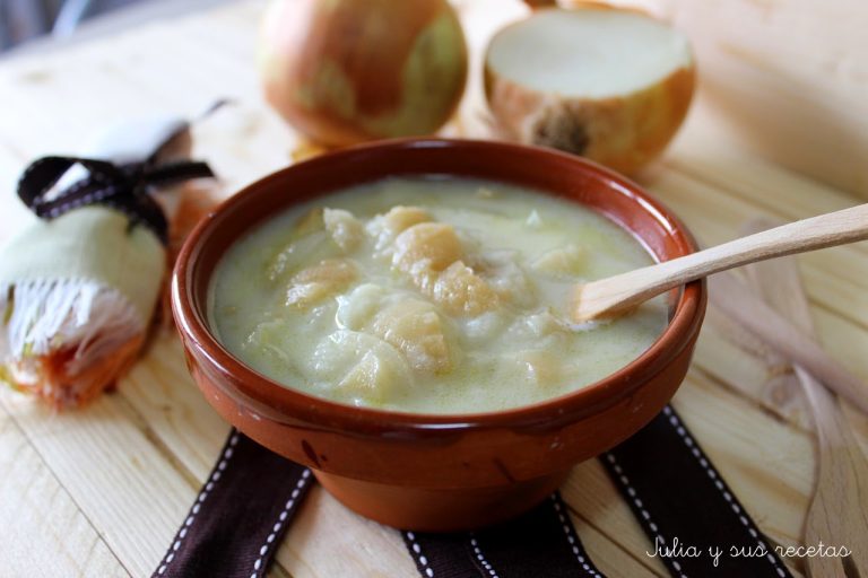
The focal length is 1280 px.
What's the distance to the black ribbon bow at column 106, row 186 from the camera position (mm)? 450 mm
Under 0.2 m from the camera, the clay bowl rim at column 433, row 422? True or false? False
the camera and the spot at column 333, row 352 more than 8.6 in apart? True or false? True
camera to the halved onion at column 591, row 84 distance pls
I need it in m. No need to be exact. 0.50 m
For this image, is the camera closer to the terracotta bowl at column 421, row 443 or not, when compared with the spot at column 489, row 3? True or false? True
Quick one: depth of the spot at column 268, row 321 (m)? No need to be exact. 0.37 m
